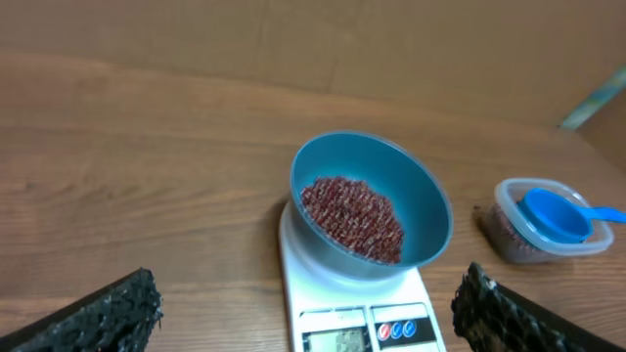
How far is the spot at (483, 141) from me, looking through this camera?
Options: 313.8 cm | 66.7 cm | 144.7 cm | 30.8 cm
66.7 cm
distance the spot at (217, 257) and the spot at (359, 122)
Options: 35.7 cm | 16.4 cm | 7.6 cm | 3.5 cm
35.7 cm
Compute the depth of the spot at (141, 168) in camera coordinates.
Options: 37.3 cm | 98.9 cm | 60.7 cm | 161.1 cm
37.3 cm
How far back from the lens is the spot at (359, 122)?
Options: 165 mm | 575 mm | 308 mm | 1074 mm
575 mm
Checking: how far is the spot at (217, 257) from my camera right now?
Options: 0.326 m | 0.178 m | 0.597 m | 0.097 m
0.326 m
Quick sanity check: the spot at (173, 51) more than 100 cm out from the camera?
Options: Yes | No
No
